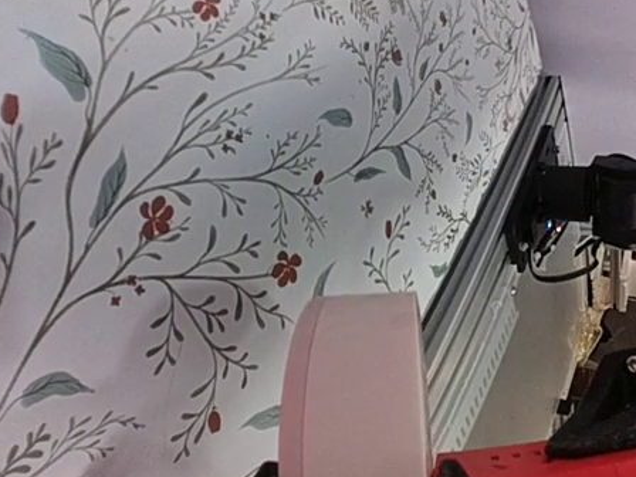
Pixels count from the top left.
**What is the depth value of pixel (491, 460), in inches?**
~4.5in

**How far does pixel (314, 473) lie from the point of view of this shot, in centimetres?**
~8.1cm

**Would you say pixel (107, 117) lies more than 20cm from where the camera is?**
no

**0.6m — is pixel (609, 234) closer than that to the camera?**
yes

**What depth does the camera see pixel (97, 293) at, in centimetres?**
~15.7cm

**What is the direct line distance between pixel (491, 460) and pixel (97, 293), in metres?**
~0.136m

